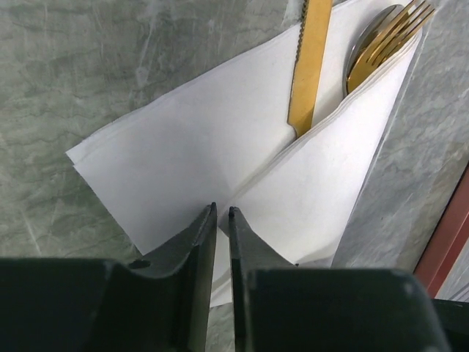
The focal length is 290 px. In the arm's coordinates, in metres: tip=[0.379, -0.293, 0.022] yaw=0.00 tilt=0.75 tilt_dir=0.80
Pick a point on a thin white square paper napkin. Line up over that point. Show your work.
Thin white square paper napkin: pixel (212, 141)
Where the gripper would land: (218, 209)
Error right in the picture ~ -0.003 m
Error up in the picture ~ 0.037 m
Picture right, in the arm's axes = (cos(yaw), sin(yaw)) = (cos(0.00), sin(0.00)) = (1.000, 0.000)
Picture up, in the arm's axes = (-sin(yaw), cos(yaw)) = (0.000, 1.000)
Move = error right * picture right + error up * picture up = -0.003 * (1.000, 0.000) + 0.037 * (0.000, 1.000) = (-0.003, 0.037) m
New position = tip + move = (0.379, -0.293) + (-0.003, 0.037) = (0.376, -0.256) m
Length of the move = sqrt((-0.003)**2 + 0.037**2) = 0.037 m
Lined up to begin with (within 0.02 m)? 0.037 >= 0.02, so no
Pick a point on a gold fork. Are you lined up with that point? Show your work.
Gold fork: pixel (406, 23)
Where the gripper would land: (218, 209)
Error right in the picture ~ 0.108 m
Error up in the picture ~ 0.093 m
Picture right, in the arm's axes = (cos(yaw), sin(yaw)) = (cos(0.00), sin(0.00)) = (1.000, 0.000)
Picture up, in the arm's axes = (-sin(yaw), cos(yaw)) = (0.000, 1.000)
Move = error right * picture right + error up * picture up = 0.108 * (1.000, 0.000) + 0.093 * (0.000, 1.000) = (0.108, 0.093) m
New position = tip + move = (0.379, -0.293) + (0.108, 0.093) = (0.487, -0.200) m
Length of the move = sqrt(0.108**2 + 0.093**2) = 0.143 m
Lined up (within 0.02 m)? 0.143 >= 0.02, so no
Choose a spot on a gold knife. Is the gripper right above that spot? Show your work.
Gold knife: pixel (316, 10)
Where the gripper would land: (218, 209)
Error right in the picture ~ 0.055 m
Error up in the picture ~ 0.097 m
Picture right, in the arm's axes = (cos(yaw), sin(yaw)) = (cos(0.00), sin(0.00)) = (1.000, 0.000)
Picture up, in the arm's axes = (-sin(yaw), cos(yaw)) = (0.000, 1.000)
Move = error right * picture right + error up * picture up = 0.055 * (1.000, 0.000) + 0.097 * (0.000, 1.000) = (0.055, 0.097) m
New position = tip + move = (0.379, -0.293) + (0.055, 0.097) = (0.434, -0.196) m
Length of the move = sqrt(0.055**2 + 0.097**2) = 0.112 m
Lined up (within 0.02 m)? 0.112 >= 0.02, so no
